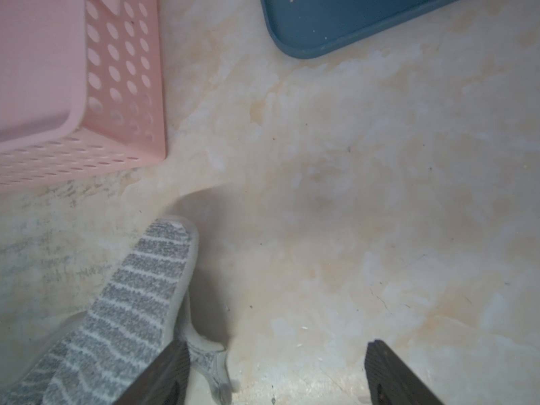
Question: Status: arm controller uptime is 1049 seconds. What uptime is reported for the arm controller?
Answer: 1049 seconds

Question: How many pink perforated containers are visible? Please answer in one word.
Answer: One

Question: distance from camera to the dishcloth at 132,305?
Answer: Looking through the camera, the dishcloth at 132,305 is about 0.168 m away.

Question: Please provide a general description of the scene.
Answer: The photo looks down on a pale, marbled surface with a grey and white striped cloth lying at the lower left. A pink perforated plastic container is at the upper left, and part of a dark blue object with a rounded corner is visible at the top. Two dark gripper fingers extend into view from the bottom edge.

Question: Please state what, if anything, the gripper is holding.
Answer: The gripper does not appear to be holding anything between its fingers.

